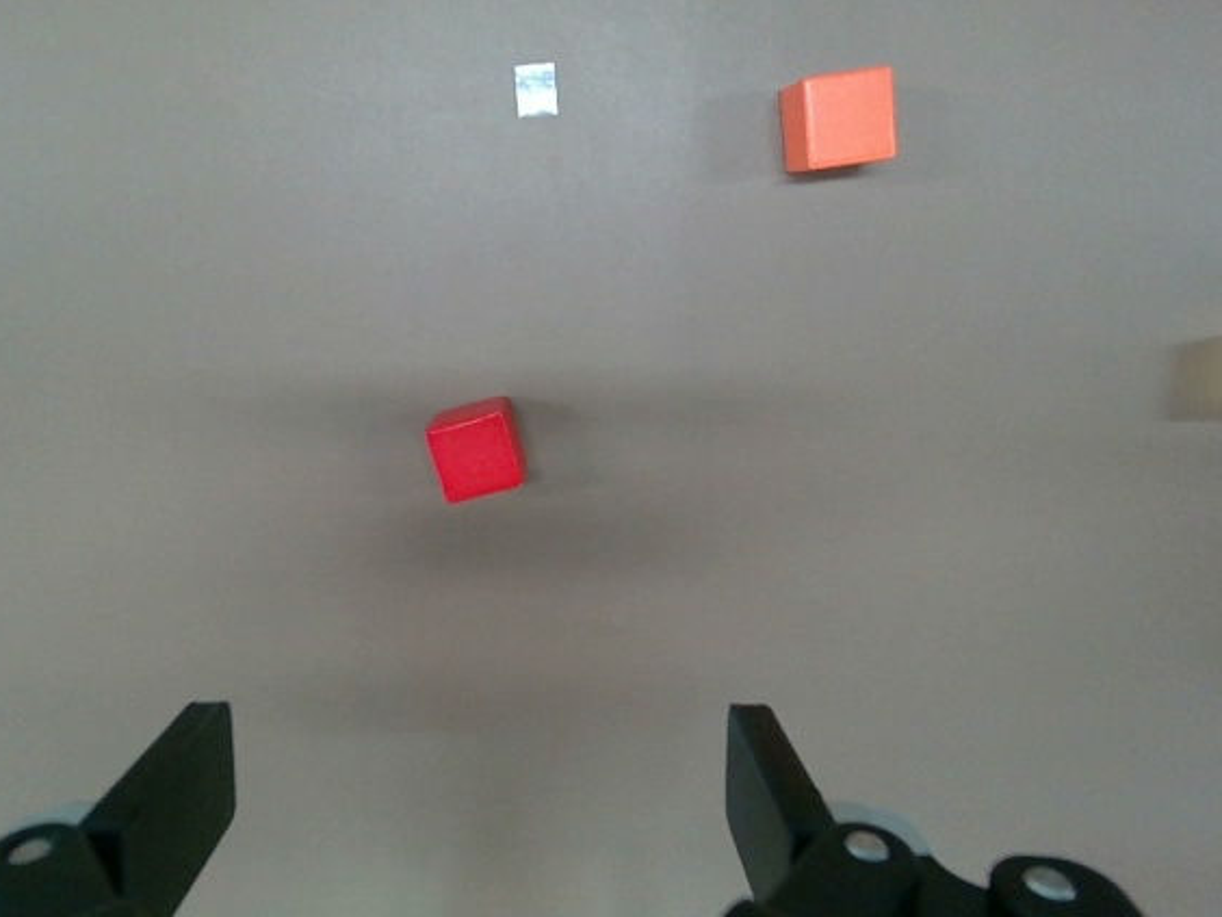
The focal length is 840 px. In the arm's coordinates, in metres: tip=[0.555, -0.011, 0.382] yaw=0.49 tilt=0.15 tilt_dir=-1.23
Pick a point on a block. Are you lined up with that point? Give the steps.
Block: at (839, 113)
Spot straight below the gripper: (532, 361)
Offset right in the picture ≈ 0.174 m
Offset up in the picture ≈ 0.144 m
Picture right, in the arm's axes = (cos(yaw), sin(yaw)) = (cos(0.49), sin(0.49)) = (0.882, 0.471)
Picture up, in the arm's axes = (-sin(yaw), cos(yaw)) = (-0.471, 0.882)
Move = offset right × picture right + offset up × picture up = 0.174 × (0.882, 0.471) + 0.144 × (-0.471, 0.882) = (0.086, 0.209) m
Target = tip + move = (0.555, -0.011) + (0.086, 0.209) = (0.641, 0.198) m
Distance to move = √(0.086² + 0.209²) = 0.226 m
Lined up (within 0.02 m)? 0.226 ≥ 0.02, so no
